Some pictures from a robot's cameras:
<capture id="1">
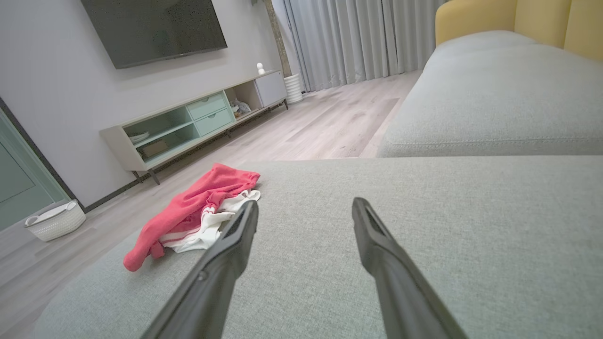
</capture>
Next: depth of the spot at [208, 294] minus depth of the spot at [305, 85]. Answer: -12.7 feet
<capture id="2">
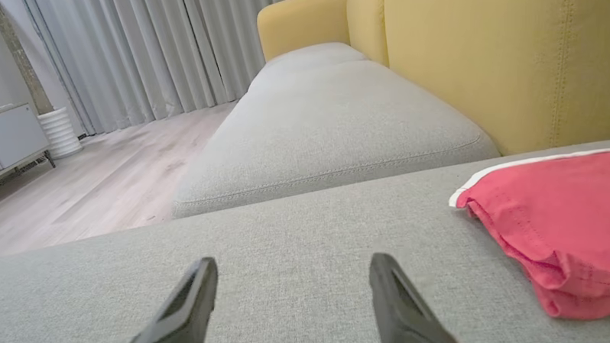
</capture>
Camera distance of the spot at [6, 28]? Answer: 9.4 feet
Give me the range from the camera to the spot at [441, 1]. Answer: 2.9 feet
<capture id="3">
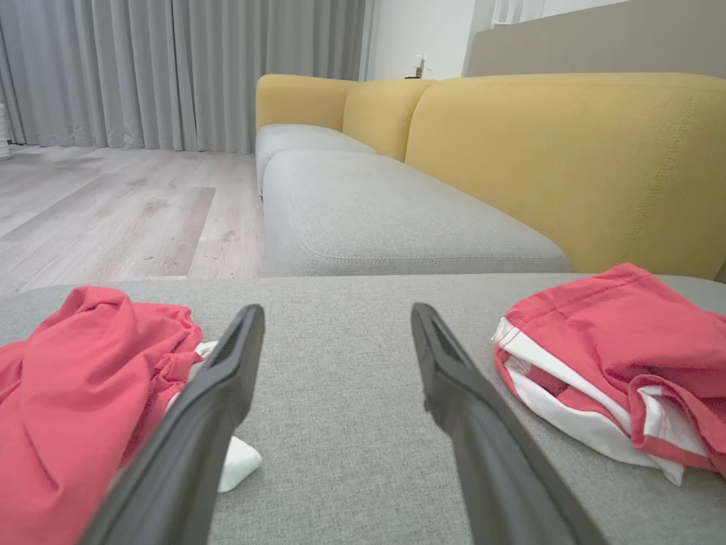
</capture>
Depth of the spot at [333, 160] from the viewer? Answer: 4.2 feet
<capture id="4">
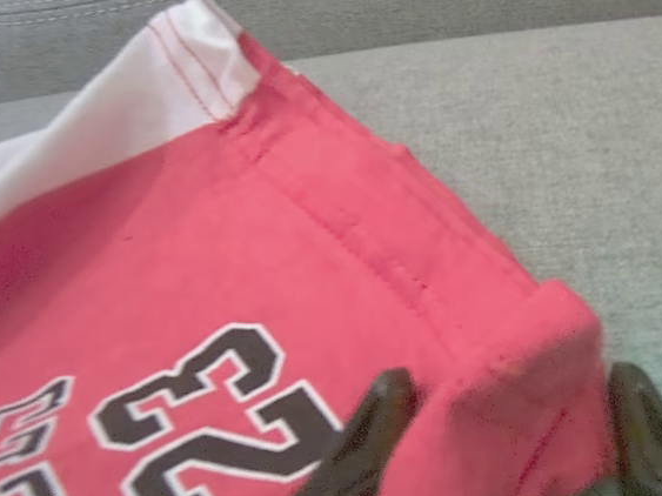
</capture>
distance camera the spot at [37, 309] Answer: 0.5 feet
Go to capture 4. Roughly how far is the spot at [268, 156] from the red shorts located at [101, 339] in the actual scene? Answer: 0.2 feet
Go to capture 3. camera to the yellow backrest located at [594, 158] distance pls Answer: 2.5 feet
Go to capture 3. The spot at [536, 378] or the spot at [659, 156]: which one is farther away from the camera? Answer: the spot at [659, 156]
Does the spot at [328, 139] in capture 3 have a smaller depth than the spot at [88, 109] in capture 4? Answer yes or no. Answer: no
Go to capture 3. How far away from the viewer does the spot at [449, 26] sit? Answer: 6.2 feet
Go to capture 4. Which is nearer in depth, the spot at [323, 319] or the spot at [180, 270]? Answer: the spot at [323, 319]
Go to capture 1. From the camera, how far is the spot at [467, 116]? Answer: 1.6 feet
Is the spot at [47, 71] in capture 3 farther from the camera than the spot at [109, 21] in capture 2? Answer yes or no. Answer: no
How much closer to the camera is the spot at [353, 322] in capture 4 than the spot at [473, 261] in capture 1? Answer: 0.2 feet
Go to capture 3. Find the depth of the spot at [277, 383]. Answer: 0.8 feet
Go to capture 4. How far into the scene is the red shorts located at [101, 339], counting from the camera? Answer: 0.5 feet
